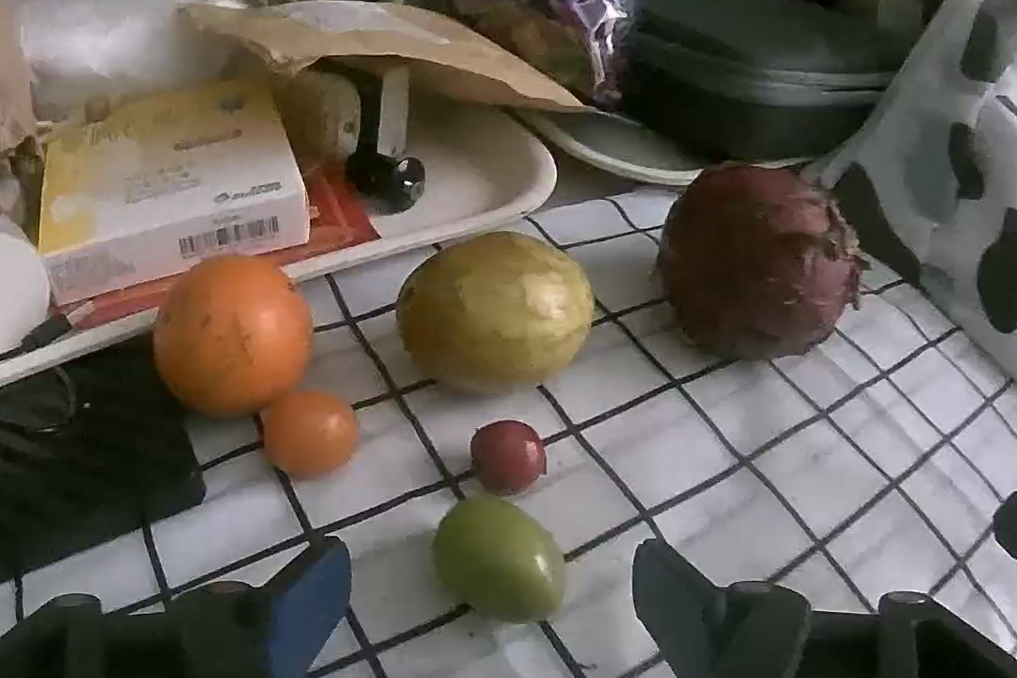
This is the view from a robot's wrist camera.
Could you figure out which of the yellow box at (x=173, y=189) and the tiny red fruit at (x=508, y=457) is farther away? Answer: The yellow box is deeper.
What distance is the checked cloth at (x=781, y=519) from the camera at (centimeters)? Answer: About 21.4 centimeters from the camera.
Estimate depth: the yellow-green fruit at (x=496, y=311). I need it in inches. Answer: It's about 8.0 inches away.
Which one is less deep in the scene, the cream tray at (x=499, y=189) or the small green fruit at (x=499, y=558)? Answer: The small green fruit is nearer the lens.
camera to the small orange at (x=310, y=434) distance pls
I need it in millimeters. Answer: It's roughly 199 millimeters from the lens.
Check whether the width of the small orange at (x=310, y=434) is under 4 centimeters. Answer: yes
